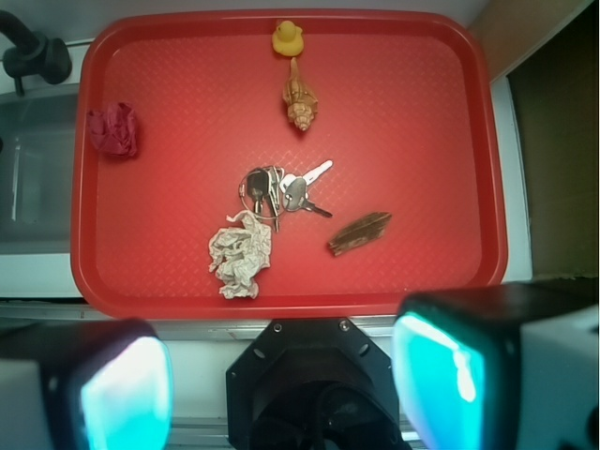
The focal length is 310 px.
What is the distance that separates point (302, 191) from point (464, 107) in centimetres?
19.4

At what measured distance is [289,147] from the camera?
0.296m

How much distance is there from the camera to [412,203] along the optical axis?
0.297 metres

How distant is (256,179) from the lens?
0.952 feet

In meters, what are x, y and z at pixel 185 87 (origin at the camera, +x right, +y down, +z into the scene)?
(-0.098, -0.139, 0.298)

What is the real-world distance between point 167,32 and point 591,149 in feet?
1.319

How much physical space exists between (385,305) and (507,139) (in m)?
0.220

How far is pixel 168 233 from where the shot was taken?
28.5cm

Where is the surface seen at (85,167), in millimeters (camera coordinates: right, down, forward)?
(-186, -58, 280)

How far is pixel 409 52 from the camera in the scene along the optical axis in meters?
0.311

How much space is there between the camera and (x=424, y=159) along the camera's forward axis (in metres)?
0.302

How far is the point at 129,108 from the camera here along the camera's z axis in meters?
0.277

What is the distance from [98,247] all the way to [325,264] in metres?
0.212

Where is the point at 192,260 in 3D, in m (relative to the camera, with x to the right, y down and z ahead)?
(-0.085, 0.028, 0.283)

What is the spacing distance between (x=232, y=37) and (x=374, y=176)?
0.658ft

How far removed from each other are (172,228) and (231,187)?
0.066 meters

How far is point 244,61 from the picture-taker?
303mm

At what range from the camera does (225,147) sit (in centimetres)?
29.4
